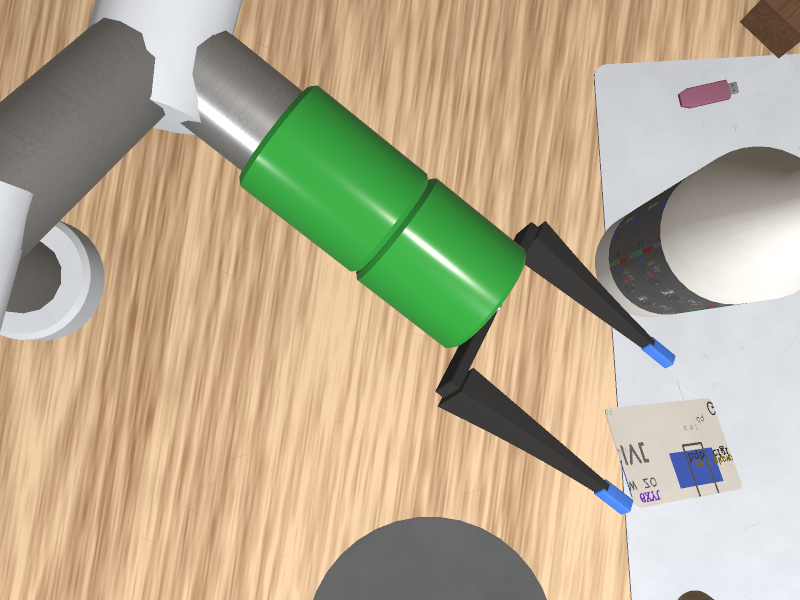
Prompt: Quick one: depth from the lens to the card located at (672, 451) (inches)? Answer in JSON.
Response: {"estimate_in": 18.0}

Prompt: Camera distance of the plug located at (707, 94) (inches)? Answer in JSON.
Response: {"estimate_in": 23.5}

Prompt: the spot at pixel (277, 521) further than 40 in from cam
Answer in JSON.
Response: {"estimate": false}

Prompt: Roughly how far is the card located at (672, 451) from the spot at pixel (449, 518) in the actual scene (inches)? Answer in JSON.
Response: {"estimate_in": 7.3}

